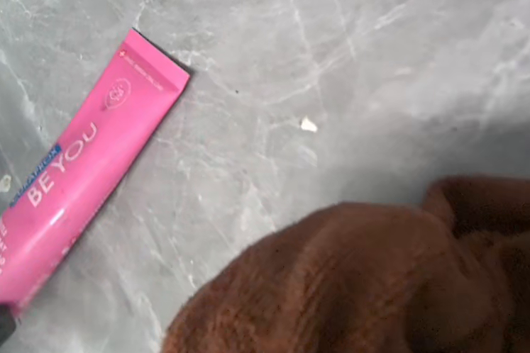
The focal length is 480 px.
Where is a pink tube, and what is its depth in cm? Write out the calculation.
Pixel: (58, 201)
Edges: (31, 175), (92, 217)
Apparent size = sqrt((92 - 31)^2 + (217 - 175)^2) = 74 px
Actual size ≈ 3.2 cm
Depth = focal length * actual size / apparent size = 480 * 3.2 / 74 = 20.8 cm
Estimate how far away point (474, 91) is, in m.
0.138
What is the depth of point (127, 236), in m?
0.206
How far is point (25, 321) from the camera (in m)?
0.239
